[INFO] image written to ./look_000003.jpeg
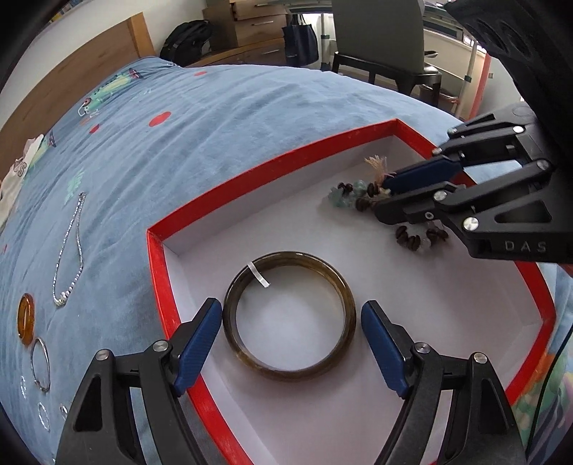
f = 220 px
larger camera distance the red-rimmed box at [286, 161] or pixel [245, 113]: pixel [245, 113]
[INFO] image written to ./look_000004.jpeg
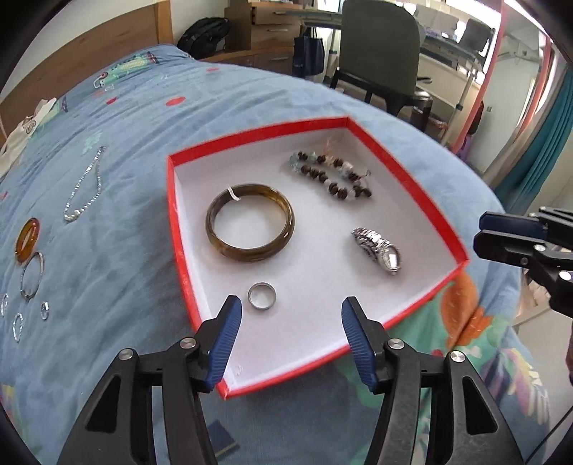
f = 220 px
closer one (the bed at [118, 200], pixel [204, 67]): the bed at [118, 200]
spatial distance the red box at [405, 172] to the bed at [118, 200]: 12 in
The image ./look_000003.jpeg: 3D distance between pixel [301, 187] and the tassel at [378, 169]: 2 in
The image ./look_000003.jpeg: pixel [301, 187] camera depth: 6 in
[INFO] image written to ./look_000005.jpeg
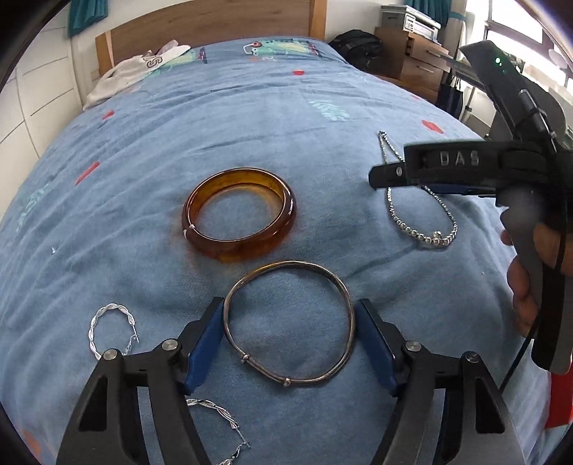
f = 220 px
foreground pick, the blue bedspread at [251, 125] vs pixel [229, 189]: pixel [229, 189]
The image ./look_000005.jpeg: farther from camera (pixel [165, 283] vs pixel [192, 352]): pixel [165, 283]
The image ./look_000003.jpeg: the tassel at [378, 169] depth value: 6 in
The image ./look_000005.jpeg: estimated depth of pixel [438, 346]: 4 in
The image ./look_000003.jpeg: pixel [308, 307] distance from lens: 5 in
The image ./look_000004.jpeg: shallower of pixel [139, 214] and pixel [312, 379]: pixel [312, 379]
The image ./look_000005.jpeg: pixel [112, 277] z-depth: 4 in
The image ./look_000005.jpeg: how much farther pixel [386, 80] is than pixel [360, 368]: 40 in
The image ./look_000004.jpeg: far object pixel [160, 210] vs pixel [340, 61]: pixel [340, 61]
